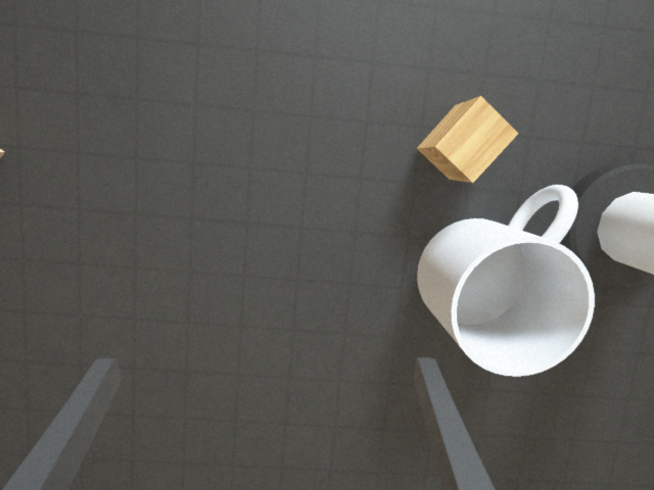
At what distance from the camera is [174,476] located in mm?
364

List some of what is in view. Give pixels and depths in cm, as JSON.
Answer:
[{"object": "mug", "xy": [510, 288], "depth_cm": 34.3}, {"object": "block", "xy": [467, 140], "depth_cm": 27.7}]

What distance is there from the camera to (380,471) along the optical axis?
1.220 feet

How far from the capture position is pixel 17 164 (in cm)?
31.3

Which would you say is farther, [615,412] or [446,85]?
[615,412]

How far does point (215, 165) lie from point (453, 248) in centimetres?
17.5

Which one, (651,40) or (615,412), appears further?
(615,412)

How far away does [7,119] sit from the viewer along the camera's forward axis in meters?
0.308

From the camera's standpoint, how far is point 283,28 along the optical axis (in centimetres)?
30.5

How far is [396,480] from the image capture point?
37.4cm

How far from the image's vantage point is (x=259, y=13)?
0.302 metres

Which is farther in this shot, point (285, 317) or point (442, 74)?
point (285, 317)

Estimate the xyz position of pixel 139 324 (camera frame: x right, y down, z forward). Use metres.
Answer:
(-0.142, 0.060, 0.339)

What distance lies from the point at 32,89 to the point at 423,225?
0.949 feet

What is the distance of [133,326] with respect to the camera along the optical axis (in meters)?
0.339

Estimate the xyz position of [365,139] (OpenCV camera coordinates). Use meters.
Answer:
(0.027, -0.076, 0.321)

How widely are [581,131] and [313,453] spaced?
0.324 meters

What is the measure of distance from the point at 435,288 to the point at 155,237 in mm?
202
